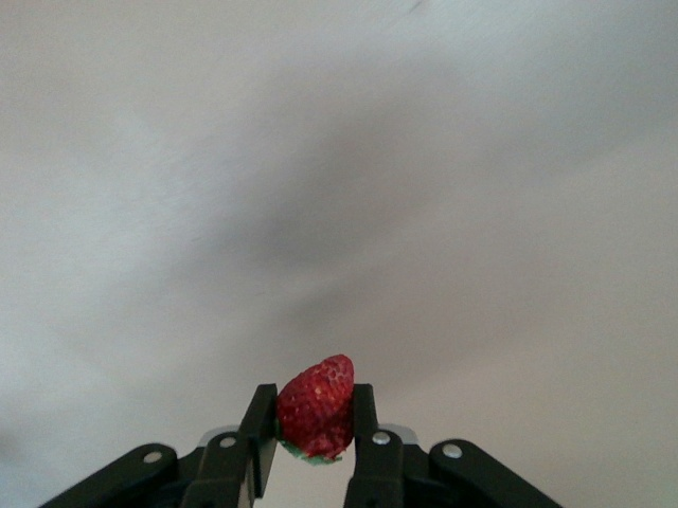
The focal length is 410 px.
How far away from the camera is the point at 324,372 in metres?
0.151

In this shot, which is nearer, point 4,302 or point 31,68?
point 31,68

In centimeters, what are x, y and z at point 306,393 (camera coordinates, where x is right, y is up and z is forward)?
(-1.2, -4.8, 14.3)

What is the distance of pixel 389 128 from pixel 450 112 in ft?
0.130

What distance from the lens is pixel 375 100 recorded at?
26.1 cm

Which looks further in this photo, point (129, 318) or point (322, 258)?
point (129, 318)

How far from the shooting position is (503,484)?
0.095 m

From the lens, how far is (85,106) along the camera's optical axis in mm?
287

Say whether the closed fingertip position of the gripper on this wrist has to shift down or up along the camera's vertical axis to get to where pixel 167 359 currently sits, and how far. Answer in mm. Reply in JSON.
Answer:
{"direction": "down", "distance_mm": 40}

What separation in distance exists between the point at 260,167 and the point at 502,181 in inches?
6.60

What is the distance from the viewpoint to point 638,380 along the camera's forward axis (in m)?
0.335

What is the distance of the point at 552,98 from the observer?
247mm

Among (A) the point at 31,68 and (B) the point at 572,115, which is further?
(A) the point at 31,68

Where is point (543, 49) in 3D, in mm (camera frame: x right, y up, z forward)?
(117, 120, 236)

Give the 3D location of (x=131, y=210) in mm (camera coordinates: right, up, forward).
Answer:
(-165, 36, 321)

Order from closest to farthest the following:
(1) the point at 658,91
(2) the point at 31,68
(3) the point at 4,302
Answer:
(1) the point at 658,91 → (2) the point at 31,68 → (3) the point at 4,302

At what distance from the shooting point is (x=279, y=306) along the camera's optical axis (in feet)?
1.137

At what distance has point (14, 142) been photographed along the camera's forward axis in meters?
0.307

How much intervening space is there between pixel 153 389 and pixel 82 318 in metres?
0.100

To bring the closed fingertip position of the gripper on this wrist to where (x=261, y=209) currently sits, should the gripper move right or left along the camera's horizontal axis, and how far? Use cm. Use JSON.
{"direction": "left", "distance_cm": 4.9}

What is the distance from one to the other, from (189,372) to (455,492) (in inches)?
13.72

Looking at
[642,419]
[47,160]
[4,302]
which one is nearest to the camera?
[47,160]

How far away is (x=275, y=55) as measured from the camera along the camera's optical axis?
25.6 centimetres

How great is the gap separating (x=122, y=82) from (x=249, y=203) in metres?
0.117

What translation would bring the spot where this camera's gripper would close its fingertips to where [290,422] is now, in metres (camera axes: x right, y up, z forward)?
(-0.007, 0.002, -0.023)

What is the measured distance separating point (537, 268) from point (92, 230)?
13.85 inches

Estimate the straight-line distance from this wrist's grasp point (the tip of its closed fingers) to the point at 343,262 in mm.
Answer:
165
